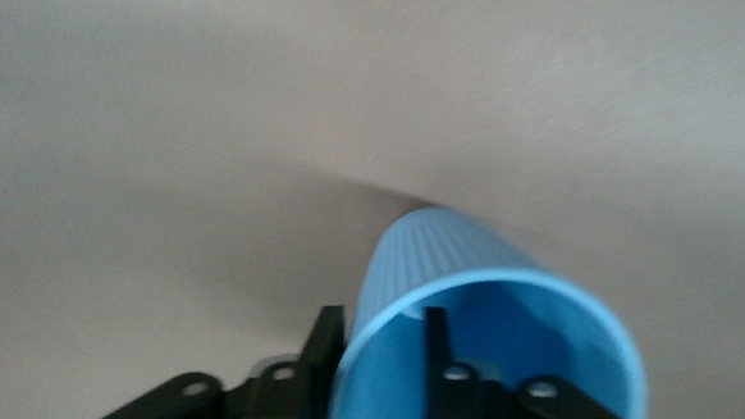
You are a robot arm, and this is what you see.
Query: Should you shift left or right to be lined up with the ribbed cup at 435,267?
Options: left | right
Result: right
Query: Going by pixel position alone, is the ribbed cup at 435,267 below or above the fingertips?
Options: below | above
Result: above
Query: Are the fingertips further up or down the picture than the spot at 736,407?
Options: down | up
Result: up
